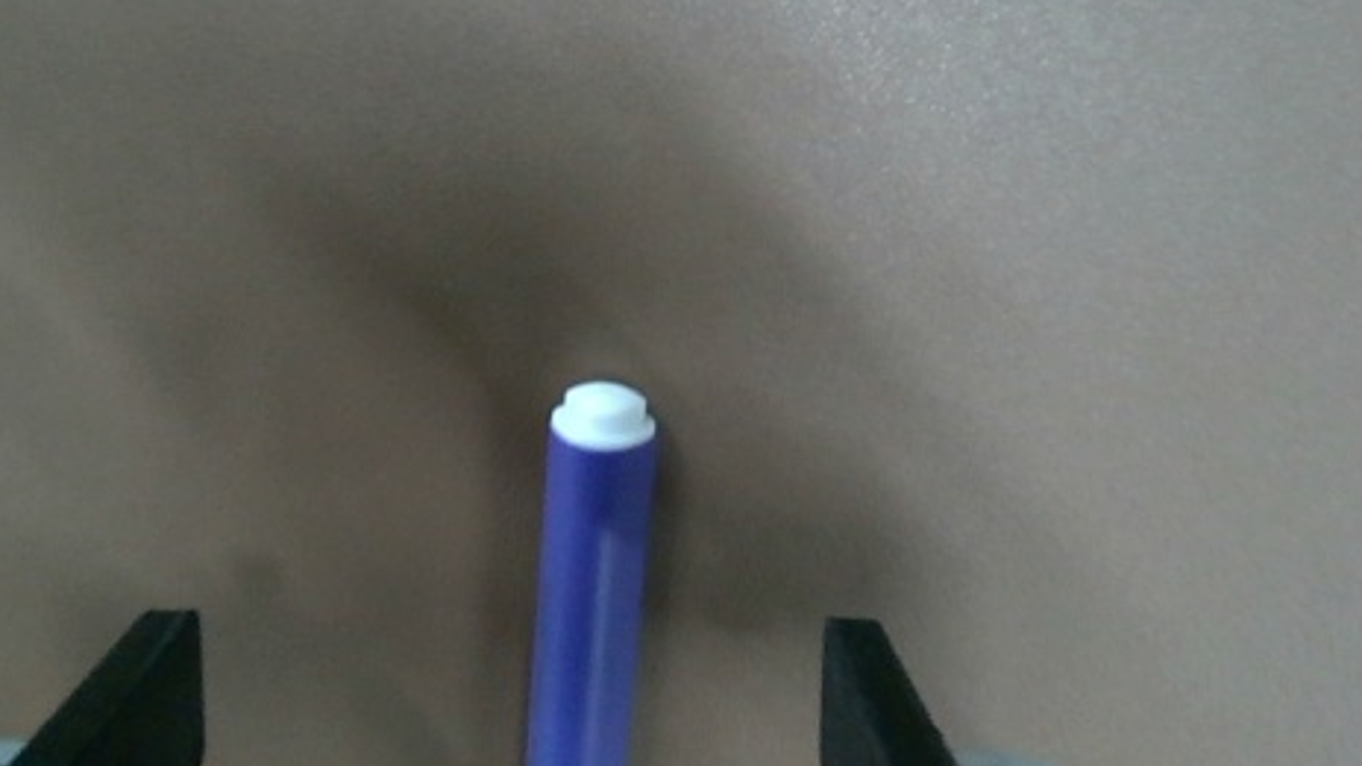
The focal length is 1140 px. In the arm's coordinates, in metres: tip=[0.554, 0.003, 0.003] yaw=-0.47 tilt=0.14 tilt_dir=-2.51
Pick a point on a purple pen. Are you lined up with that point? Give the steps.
Purple pen: pixel (594, 650)
Spot straight below the gripper: (522, 606)
Offset right in the image ≈ 0.012 m
Offset up in the image ≈ 0.001 m
Image right, in the arm's axes = (cos(yaw), sin(yaw)) = (cos(-0.47), sin(-0.47)) = (0.892, -0.453)
Image up, in the arm's axes = (-sin(yaw), cos(yaw)) = (0.453, 0.892)
Move = offset right · image right + offset up · image up = 0.012 · (0.892, -0.453) + 0.001 · (0.453, 0.892) = (0.011, -0.005) m
Goal = tip + move = (0.554, 0.003) + (0.011, -0.005) = (0.565, -0.002) m
Length of the move = √(0.011² + (-0.005)²) = 0.012 m
Lined up (within 0.02 m)? 0.012 < 0.02, so yes
